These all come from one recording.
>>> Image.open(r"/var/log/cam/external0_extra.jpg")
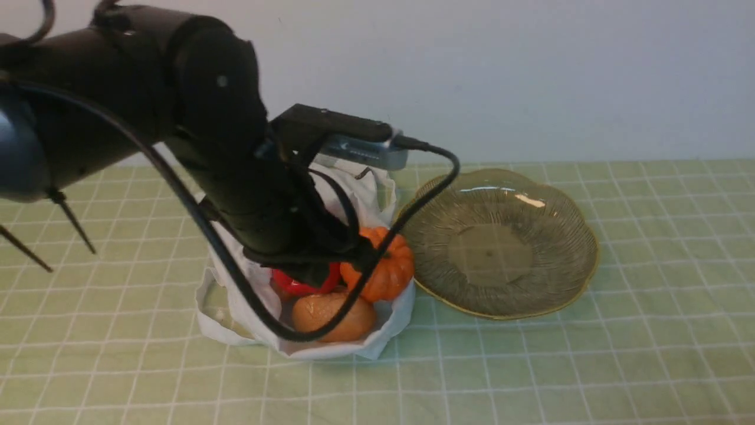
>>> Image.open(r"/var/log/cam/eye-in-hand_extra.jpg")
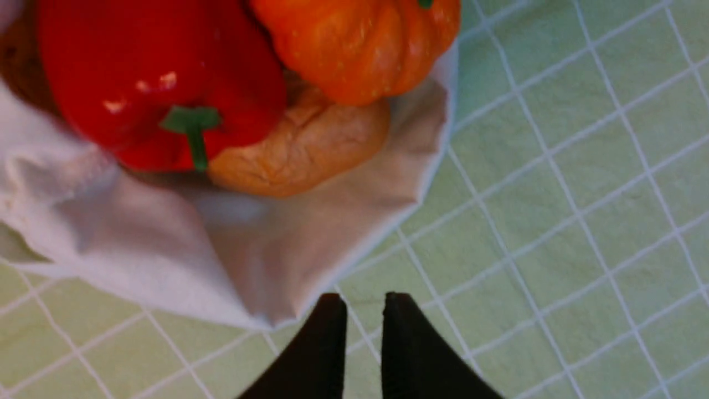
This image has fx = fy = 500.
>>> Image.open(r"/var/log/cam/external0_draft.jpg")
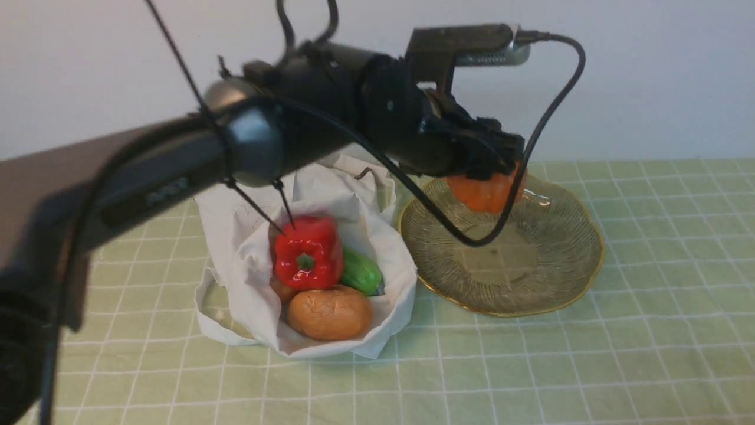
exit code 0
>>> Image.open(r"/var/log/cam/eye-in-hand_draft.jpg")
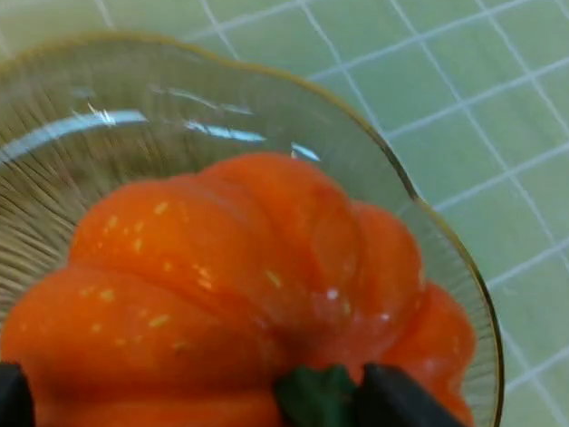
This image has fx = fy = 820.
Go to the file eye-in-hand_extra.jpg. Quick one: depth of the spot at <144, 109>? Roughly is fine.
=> 16 centimetres
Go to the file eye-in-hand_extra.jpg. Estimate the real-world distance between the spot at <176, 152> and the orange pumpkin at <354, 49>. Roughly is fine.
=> 8 centimetres
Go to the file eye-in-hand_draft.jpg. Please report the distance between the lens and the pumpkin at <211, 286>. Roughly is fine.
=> 12 centimetres
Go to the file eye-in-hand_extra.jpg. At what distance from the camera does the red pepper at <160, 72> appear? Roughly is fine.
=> 16 centimetres
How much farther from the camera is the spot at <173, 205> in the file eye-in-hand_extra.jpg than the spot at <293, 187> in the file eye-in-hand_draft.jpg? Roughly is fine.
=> 6 centimetres
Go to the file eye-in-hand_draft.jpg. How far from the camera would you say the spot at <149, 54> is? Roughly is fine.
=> 30 centimetres
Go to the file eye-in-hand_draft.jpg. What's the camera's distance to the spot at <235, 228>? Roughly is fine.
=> 12 centimetres
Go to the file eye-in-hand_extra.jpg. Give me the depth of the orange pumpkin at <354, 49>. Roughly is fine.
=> 18 centimetres
